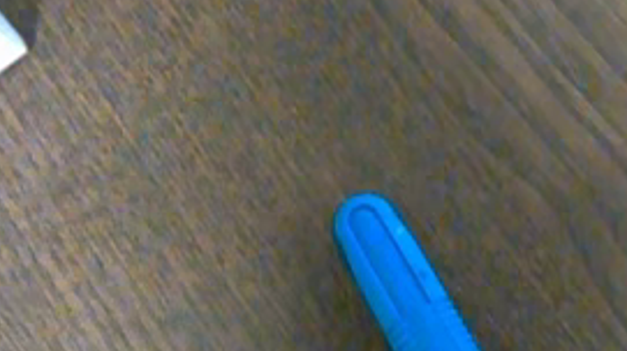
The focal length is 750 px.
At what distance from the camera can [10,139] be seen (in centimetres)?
12.8

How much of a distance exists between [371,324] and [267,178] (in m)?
0.028

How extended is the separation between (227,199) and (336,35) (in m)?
0.032

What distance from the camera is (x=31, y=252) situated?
12.3 cm

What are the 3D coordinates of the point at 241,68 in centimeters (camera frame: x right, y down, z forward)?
(-1.1, -1.7, 12.6)

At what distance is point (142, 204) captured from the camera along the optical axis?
12.3 centimetres

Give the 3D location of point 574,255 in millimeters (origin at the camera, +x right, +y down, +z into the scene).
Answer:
(41, 12, 113)

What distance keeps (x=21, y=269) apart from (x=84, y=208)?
13 millimetres

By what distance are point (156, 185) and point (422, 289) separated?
4.6cm

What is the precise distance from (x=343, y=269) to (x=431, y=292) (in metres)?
0.017

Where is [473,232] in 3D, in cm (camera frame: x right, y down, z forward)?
(2.5, 0.9, 11.6)

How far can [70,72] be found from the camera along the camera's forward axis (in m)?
0.129

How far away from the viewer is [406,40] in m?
0.124

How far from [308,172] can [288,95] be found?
1.3cm

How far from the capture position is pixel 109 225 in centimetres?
12.3

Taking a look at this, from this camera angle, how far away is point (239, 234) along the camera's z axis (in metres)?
0.120

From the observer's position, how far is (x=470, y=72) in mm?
122

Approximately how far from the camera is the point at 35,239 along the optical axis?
12.4cm
